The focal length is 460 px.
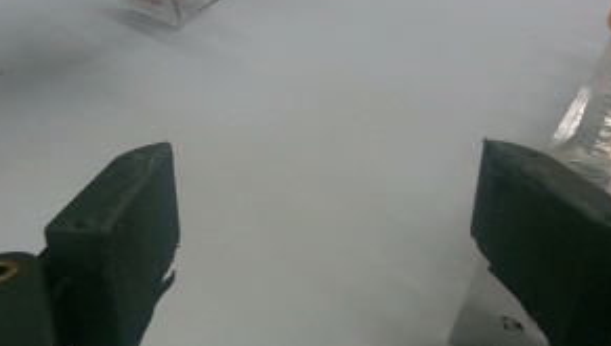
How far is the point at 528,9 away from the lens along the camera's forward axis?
0.360 metres

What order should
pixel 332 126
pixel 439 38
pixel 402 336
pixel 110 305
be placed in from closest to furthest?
1. pixel 110 305
2. pixel 402 336
3. pixel 332 126
4. pixel 439 38

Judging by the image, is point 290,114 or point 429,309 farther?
point 290,114

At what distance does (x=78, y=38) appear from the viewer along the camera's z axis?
0.384m

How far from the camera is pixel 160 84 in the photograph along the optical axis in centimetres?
33.0

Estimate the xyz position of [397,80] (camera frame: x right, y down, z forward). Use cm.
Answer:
(6.3, -6.3, 31.2)

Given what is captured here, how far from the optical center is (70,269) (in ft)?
0.226

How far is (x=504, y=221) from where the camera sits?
94mm

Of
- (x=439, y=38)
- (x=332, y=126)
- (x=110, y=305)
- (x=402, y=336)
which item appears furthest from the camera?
(x=439, y=38)

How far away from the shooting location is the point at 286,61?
0.337 meters

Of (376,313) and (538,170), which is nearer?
(538,170)

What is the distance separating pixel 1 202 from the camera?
10.32 inches

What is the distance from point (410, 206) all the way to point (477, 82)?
4.59 inches

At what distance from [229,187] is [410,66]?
0.156 metres

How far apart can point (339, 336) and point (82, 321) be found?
0.466ft

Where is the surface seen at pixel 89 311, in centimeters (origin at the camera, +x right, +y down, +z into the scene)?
(-3.4, 2.2, 7.1)

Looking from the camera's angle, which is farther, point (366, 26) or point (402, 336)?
point (366, 26)

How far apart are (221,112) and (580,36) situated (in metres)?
0.259

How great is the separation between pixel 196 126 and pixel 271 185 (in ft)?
0.245

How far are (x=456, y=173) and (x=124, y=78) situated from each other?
24.5 cm

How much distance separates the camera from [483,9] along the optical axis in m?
0.364

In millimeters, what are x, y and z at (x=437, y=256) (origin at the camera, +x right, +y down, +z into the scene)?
(63, 40, 219)

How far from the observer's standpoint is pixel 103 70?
34.8cm
